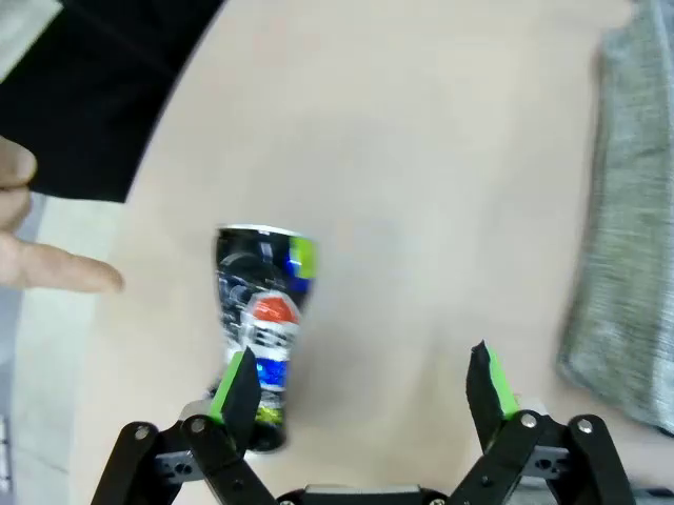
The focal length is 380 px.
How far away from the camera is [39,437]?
114.7 centimetres

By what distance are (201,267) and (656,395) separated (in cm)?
24.3

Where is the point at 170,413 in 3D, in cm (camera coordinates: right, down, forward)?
(-10.8, 9.8, 21.0)

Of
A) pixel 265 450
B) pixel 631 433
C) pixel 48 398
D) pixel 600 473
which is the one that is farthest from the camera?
pixel 48 398

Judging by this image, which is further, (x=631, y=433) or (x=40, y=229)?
(x=40, y=229)

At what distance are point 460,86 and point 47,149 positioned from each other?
0.335m

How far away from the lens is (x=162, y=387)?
212 mm

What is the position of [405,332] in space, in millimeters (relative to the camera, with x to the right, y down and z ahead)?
(35, 41, 206)

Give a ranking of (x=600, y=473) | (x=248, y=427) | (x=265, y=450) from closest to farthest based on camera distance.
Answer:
1. (x=600, y=473)
2. (x=248, y=427)
3. (x=265, y=450)

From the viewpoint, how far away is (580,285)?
0.194 m

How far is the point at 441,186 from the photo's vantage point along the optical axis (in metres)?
0.213

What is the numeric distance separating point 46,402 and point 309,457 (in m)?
1.604

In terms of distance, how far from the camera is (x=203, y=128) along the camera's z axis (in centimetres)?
22.6

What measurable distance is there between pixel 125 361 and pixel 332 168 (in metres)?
0.180

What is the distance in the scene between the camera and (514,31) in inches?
8.74

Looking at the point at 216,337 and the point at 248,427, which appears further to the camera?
the point at 216,337

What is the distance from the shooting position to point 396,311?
0.681 feet

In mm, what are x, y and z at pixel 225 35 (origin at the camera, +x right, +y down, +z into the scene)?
(-83, -160, 233)

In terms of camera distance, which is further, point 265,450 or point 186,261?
point 186,261

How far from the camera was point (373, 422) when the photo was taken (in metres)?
0.202

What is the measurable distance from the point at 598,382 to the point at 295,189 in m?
0.200

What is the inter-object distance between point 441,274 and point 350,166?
81 millimetres

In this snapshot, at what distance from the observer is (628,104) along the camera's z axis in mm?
171
